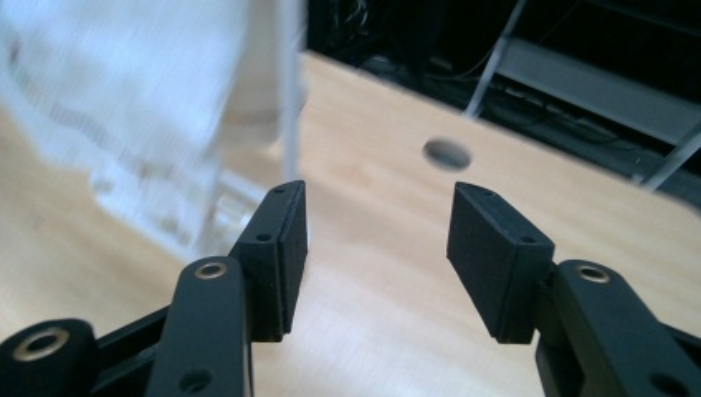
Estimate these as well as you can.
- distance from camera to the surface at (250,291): 73 millimetres
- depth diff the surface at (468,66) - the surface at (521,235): 1777 millimetres
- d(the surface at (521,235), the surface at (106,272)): 246 millimetres
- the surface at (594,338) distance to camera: 53 millimetres
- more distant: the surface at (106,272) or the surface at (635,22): the surface at (635,22)
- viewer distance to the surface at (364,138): 365 millimetres
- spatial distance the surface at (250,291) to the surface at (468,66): 2013 millimetres
